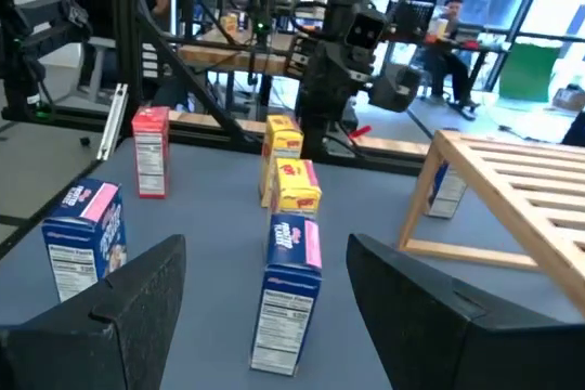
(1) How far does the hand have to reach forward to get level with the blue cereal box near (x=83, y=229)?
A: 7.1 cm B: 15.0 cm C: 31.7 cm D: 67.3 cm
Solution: B
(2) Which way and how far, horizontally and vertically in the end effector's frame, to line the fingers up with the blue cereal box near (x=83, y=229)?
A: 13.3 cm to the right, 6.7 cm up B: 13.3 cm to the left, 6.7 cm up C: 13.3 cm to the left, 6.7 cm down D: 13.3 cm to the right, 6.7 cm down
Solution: C
